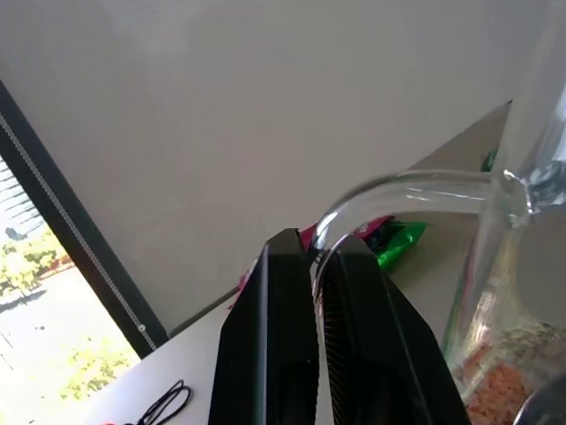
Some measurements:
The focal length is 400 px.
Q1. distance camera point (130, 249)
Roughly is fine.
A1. Its depth is about 61 centimeters.

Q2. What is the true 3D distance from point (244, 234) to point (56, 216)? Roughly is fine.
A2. roughly 30 centimeters

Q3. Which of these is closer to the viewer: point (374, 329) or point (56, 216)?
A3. It looks like point (374, 329) is nearer.

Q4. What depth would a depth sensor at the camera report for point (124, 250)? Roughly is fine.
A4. About 60 centimeters from the camera.

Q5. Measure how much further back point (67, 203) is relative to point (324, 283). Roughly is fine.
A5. Around 51 centimeters deeper.

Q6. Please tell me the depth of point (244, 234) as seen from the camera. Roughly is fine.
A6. It's 66 centimeters away.

